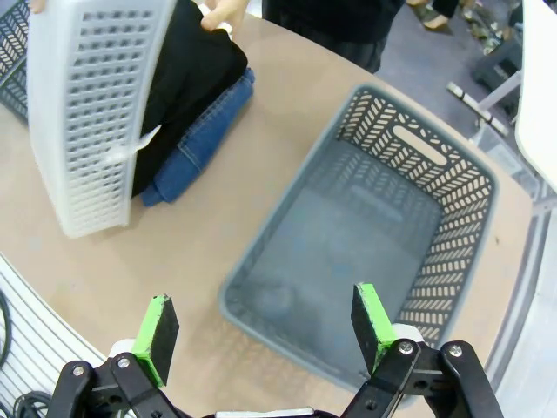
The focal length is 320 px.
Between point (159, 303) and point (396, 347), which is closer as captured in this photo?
point (396, 347)

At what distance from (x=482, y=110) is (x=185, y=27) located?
1930 mm

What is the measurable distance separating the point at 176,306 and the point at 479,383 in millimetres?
364

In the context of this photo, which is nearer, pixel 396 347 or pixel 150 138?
pixel 396 347

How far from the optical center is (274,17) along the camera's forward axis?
2.116 feet

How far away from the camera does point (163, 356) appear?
10.9 cm

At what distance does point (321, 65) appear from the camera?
0.492 meters

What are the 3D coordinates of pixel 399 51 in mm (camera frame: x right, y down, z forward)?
(754, -1017, 1675)

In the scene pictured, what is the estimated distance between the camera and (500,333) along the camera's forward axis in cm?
129.5

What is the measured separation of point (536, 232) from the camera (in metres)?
1.465

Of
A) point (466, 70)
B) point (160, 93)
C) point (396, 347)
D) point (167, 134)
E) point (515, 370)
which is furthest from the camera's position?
point (466, 70)

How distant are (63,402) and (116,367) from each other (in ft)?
0.076

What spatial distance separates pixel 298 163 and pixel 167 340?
1.166 feet

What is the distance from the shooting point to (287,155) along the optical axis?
443 millimetres

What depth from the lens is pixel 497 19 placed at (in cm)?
200.3

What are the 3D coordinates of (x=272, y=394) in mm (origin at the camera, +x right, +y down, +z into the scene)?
(-7, 227, 362)

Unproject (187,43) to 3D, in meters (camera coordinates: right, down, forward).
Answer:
(-0.103, -0.197, 0.315)

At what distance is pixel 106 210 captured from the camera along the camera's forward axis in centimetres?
30.8

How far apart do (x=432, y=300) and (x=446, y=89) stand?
5.878 feet

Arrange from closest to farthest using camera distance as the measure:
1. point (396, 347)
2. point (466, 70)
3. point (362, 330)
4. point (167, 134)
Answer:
1. point (396, 347)
2. point (362, 330)
3. point (167, 134)
4. point (466, 70)

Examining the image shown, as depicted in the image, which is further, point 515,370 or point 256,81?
point 515,370

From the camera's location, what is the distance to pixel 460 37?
1.832m

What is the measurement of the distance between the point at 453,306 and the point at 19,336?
1.912 feet
